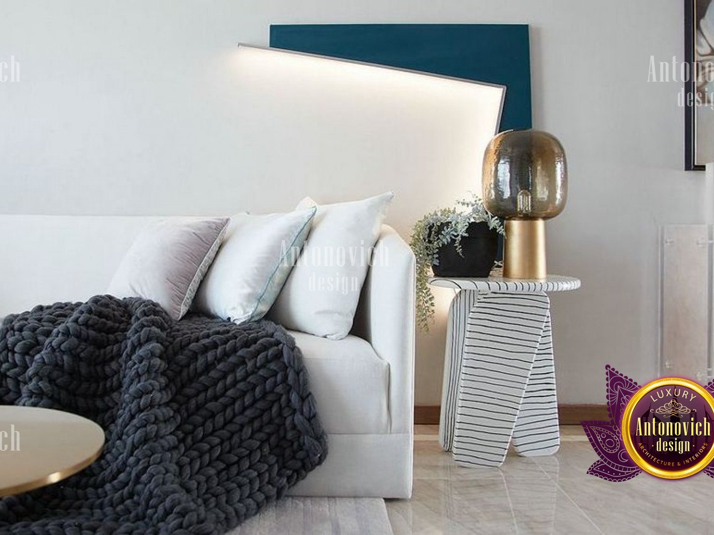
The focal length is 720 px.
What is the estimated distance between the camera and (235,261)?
2159 millimetres

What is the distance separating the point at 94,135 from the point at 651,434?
2.29 metres

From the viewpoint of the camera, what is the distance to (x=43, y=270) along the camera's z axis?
99.0 inches

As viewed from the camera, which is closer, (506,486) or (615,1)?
(506,486)

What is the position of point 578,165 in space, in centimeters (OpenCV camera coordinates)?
(87, -40, 285)

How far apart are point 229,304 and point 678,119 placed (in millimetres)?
1942

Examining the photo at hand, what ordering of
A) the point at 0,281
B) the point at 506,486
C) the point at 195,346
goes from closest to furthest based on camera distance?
the point at 195,346 → the point at 506,486 → the point at 0,281

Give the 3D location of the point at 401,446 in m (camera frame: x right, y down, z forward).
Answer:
(0.12, 0.48, 1.93)

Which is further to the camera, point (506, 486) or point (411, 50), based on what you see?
point (411, 50)

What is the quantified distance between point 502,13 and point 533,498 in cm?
182

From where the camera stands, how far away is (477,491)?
2073 millimetres

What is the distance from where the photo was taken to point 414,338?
1959 millimetres

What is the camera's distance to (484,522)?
1833 millimetres

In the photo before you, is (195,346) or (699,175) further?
(699,175)

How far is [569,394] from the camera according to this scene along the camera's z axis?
113 inches

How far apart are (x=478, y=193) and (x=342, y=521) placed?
1522 mm

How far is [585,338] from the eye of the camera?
2872 mm

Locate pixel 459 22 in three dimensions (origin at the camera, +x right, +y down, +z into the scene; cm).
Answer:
(40, -95, 280)

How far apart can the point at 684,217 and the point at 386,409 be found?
165 cm

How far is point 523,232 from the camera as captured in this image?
2402 mm

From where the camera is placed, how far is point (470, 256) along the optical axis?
2400 mm

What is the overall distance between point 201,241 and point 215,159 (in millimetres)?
657

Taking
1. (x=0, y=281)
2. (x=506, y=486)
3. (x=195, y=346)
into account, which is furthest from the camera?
(x=0, y=281)
